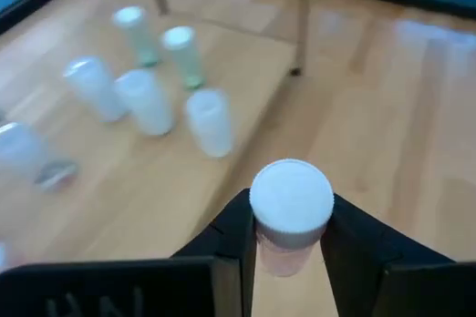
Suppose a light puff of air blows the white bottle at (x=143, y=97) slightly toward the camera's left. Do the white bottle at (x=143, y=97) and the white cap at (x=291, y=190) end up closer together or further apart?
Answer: Further apart
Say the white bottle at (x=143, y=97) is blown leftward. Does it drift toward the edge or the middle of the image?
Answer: The edge
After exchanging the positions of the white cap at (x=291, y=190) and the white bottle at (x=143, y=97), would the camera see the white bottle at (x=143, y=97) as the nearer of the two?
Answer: Yes
